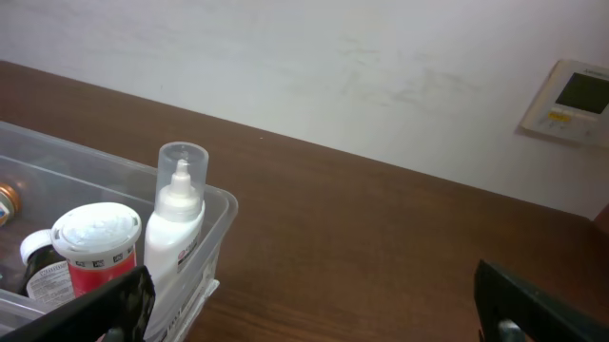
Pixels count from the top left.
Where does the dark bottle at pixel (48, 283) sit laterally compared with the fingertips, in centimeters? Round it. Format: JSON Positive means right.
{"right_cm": -18}

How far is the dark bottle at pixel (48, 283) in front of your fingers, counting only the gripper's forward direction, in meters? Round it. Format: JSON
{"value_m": 0.09}

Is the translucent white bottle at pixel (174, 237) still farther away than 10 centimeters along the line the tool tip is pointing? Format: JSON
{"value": false}

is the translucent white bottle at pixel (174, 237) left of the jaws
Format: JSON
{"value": true}

